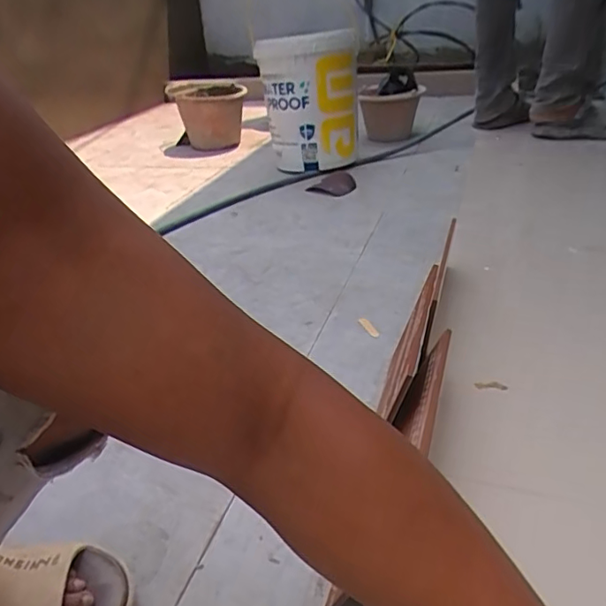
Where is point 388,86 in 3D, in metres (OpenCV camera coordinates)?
(0.270, -0.687, 1.734)

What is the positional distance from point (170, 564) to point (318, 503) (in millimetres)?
361

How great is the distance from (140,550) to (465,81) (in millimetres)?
2131

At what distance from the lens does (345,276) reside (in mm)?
1045

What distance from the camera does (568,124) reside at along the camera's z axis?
1411 millimetres

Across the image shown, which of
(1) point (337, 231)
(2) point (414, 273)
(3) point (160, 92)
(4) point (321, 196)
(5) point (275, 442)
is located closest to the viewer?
(5) point (275, 442)

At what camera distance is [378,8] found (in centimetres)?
219.7

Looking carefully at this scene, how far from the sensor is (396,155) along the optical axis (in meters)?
1.702

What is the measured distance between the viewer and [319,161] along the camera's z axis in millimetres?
1548

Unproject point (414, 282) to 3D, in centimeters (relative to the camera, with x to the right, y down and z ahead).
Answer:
(21.0, -3.9, 103.0)

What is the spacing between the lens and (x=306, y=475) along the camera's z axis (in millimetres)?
270

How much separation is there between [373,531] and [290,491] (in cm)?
4.4

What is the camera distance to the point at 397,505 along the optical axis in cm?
26.3

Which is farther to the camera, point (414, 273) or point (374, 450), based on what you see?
point (414, 273)

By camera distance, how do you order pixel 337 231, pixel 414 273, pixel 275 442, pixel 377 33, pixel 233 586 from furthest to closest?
1. pixel 377 33
2. pixel 337 231
3. pixel 414 273
4. pixel 233 586
5. pixel 275 442

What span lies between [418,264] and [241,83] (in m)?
1.183

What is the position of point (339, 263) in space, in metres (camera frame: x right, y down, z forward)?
(0.073, -0.078, 1.089)

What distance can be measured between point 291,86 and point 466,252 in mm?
725

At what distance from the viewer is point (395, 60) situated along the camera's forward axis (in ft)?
7.166

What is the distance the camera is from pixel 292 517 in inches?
10.87

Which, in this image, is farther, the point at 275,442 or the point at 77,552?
the point at 77,552

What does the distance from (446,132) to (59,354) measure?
185.2cm

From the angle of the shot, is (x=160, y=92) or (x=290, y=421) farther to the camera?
(x=160, y=92)
